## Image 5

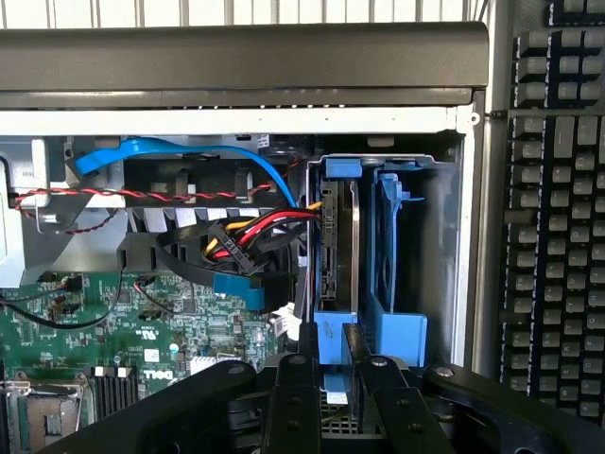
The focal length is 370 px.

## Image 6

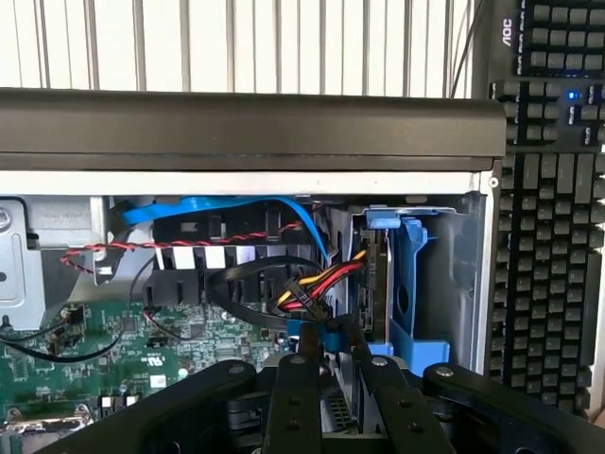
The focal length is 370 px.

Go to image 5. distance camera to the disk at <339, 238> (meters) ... 0.18
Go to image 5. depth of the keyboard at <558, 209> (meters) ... 0.30
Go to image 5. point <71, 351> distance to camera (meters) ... 0.34
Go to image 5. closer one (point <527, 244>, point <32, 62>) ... point <32, 62>
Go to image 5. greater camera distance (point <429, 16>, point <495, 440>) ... point <429, 16>
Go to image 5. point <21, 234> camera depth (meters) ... 0.24
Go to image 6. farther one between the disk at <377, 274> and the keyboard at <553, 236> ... keyboard
